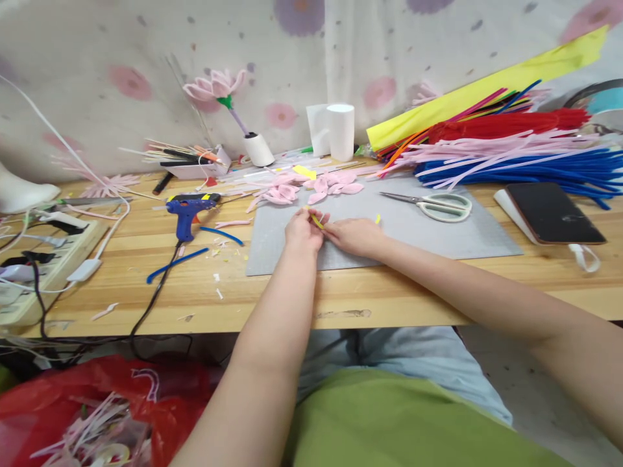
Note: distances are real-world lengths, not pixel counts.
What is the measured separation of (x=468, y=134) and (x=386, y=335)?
0.529m

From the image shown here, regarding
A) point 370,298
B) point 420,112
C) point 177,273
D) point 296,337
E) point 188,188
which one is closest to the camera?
point 296,337

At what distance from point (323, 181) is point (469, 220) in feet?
1.007

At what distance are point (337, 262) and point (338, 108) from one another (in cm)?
43.5

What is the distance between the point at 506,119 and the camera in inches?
15.74

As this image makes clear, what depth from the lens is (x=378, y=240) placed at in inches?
11.91

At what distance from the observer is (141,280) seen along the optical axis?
397 mm

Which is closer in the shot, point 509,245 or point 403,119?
point 509,245

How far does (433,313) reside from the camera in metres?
0.283

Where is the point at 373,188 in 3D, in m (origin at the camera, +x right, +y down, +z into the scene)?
(0.138, -0.133, 0.457)

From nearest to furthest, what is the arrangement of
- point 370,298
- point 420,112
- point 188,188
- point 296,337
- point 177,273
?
point 296,337 → point 370,298 → point 177,273 → point 420,112 → point 188,188

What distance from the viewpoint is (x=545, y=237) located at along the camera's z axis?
0.987 feet

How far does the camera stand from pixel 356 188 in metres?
0.457

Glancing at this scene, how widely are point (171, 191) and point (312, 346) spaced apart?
0.620 meters

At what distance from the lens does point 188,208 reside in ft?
1.344

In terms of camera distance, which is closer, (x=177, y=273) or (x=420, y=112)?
(x=177, y=273)

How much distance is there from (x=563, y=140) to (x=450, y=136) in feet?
0.771

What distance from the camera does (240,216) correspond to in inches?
18.26

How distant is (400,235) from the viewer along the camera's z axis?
373mm

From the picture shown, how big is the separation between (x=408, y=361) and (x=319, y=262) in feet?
0.824

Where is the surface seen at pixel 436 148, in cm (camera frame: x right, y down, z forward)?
(24.5, -22.2, 40.5)

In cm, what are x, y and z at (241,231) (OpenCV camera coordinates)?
(-14.7, -0.7, 43.4)

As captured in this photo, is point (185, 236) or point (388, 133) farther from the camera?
point (388, 133)
